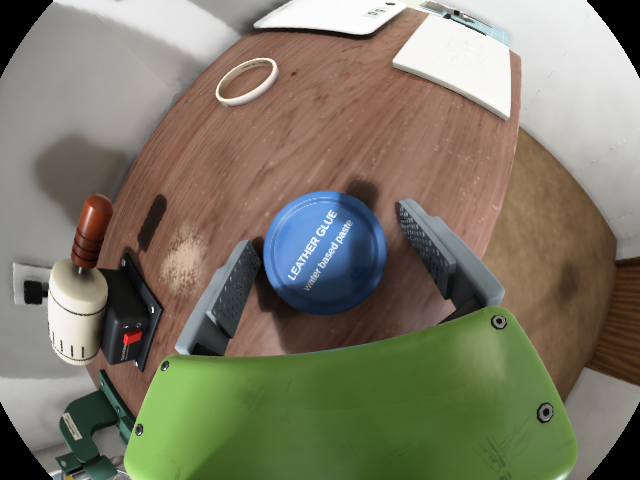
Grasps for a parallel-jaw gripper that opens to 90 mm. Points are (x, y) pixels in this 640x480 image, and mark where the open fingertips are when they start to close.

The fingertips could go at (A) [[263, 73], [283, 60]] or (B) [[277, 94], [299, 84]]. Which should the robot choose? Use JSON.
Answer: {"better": "A", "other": "misses"}

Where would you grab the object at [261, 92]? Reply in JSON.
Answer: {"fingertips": [[217, 102], [279, 65]]}

